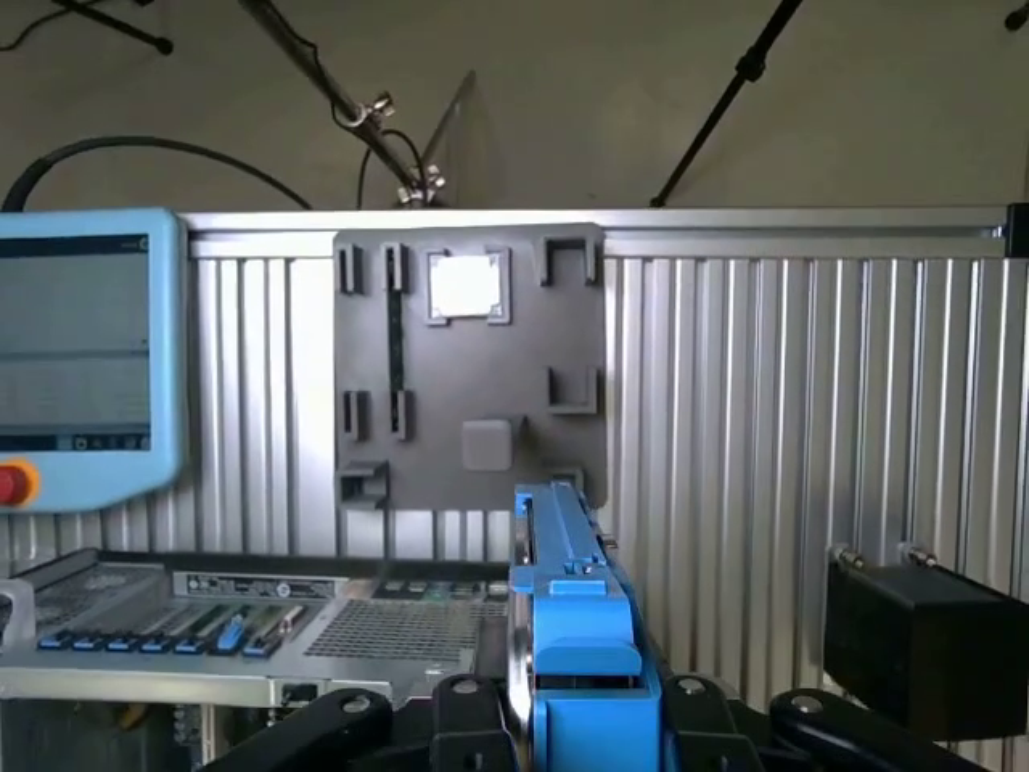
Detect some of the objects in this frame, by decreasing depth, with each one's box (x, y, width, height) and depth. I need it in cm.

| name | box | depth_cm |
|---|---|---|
| light blue tablet | [0, 209, 187, 306] | 47.4 |
| black box | [825, 561, 204, 180] | 38.1 |

